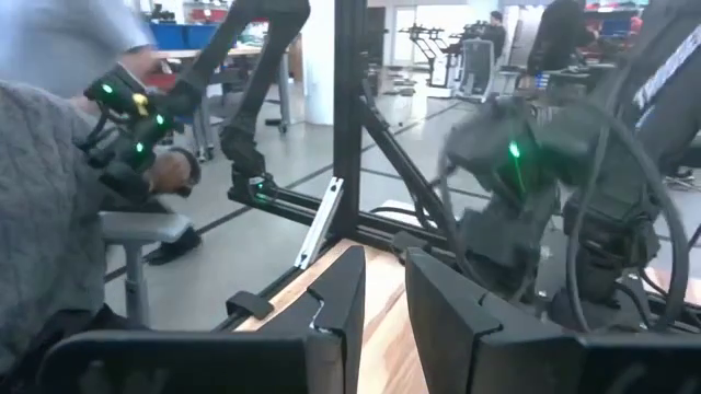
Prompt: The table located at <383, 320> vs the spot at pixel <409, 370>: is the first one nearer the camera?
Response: no

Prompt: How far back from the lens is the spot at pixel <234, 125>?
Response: 62.8 cm

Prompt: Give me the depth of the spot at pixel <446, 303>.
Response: 7.2 cm

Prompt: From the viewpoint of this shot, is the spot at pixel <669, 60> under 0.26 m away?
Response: no

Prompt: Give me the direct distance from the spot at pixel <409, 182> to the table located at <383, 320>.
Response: 19.2 cm

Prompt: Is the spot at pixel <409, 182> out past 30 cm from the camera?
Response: yes

